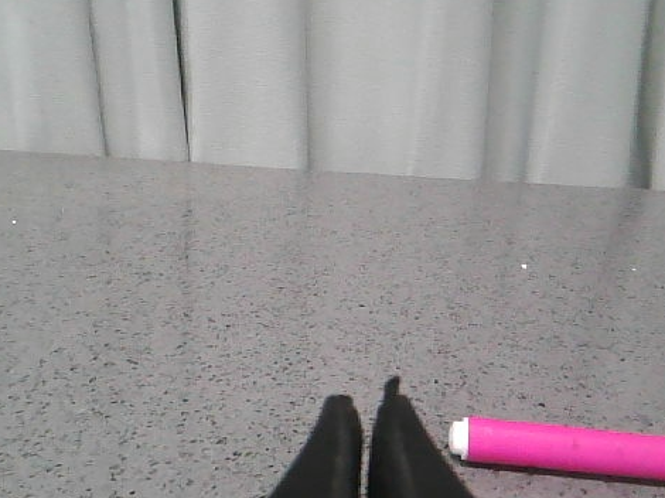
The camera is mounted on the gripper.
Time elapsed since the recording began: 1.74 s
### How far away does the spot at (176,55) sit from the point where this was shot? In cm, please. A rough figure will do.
60

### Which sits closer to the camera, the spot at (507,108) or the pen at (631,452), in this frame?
pen at (631,452)

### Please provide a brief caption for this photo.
Pink object on a speckled grey surface

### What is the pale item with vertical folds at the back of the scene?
It appears to be a curtain.

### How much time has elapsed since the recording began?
The elapsed time since the recording began is 1.74 s.

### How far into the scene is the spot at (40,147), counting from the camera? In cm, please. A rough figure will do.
63

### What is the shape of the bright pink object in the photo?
The bright pink object is cylindrical.

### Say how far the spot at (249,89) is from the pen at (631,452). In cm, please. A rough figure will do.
45

